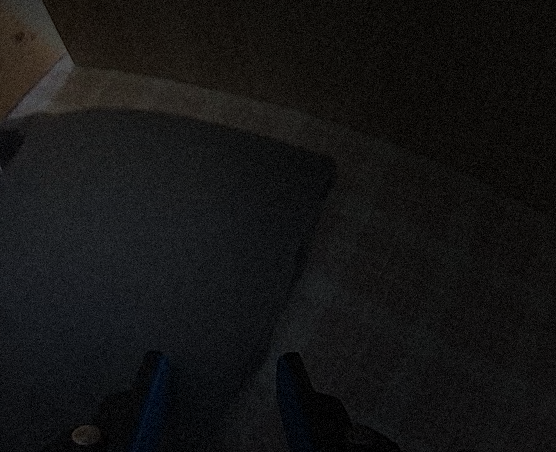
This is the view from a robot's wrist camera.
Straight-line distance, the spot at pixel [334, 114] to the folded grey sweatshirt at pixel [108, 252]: 13.4 cm.
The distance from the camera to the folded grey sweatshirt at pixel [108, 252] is 15.7 cm.
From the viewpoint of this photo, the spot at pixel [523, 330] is 14.8 cm away.
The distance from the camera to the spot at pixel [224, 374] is 13.1 cm.
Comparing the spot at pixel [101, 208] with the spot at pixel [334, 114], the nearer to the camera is the spot at pixel [101, 208].
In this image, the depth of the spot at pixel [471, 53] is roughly 12.8 cm.
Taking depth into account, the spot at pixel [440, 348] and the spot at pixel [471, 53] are 12.2 cm apart.
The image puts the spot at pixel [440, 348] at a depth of 15.0 cm.
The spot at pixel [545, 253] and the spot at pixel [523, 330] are 4.4 cm apart.
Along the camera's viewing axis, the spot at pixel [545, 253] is 16.3 cm out.
